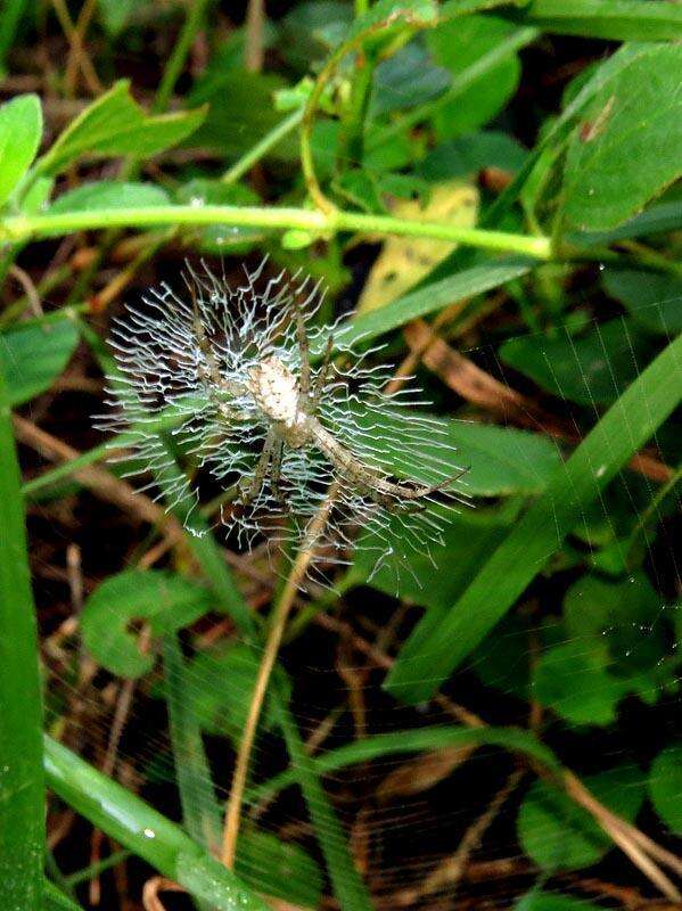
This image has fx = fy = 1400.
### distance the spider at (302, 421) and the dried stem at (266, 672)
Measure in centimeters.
Around 2.2 cm.

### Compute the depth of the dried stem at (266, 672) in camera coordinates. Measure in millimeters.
Maybe 105 mm.

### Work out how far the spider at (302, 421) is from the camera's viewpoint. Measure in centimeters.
It's about 9.2 cm away.

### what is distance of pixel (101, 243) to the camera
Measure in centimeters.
That's 12.7 cm.

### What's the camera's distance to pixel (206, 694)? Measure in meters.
About 0.107 m from the camera.

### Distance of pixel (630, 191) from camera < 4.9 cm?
no

